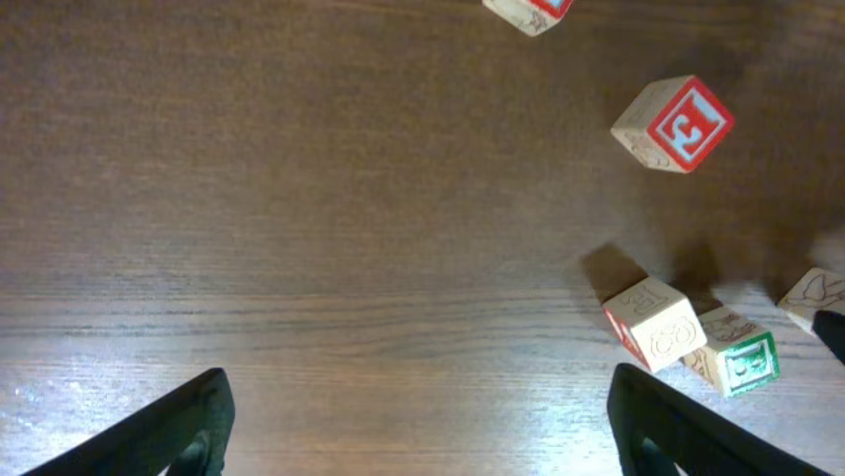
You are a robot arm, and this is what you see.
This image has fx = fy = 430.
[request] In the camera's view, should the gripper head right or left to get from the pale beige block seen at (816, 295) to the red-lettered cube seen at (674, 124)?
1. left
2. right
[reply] 1.
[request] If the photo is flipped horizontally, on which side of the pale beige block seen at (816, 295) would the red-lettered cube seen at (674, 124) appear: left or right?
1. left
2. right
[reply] 2.
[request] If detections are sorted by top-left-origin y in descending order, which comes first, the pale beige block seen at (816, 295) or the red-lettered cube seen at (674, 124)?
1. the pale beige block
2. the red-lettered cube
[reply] 1.
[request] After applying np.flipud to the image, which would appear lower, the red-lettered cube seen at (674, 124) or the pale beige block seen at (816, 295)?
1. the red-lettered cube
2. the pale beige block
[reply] 1.
